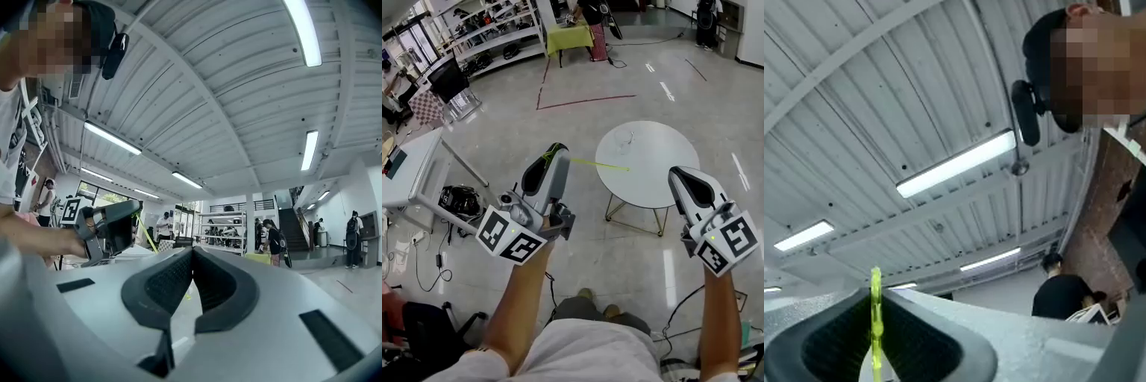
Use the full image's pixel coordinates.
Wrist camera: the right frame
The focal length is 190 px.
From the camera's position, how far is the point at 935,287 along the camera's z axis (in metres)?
4.931

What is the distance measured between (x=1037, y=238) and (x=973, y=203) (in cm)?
197.8

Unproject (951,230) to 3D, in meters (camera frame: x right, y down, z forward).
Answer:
(-0.047, 0.695, 3.379)

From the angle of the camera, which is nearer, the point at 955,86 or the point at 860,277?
the point at 955,86

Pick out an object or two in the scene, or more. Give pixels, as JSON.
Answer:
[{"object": "stick", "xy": [877, 367]}]

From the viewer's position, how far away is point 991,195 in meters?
3.005

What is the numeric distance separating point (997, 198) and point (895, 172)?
65.84 inches

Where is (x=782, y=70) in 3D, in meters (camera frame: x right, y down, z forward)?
(-1.325, -1.097, 0.971)

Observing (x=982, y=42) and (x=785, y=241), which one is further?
(x=785, y=241)

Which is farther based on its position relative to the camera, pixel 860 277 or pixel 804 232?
pixel 860 277

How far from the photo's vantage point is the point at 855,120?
1.563 m

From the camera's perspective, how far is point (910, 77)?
1.516m

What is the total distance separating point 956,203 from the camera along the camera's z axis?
2557 mm

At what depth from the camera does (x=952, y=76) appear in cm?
164.1

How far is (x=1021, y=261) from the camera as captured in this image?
5.155 metres

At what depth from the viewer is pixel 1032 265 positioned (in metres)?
5.164

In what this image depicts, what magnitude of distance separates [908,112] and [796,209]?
2.069m

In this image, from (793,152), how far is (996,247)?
13.317 ft
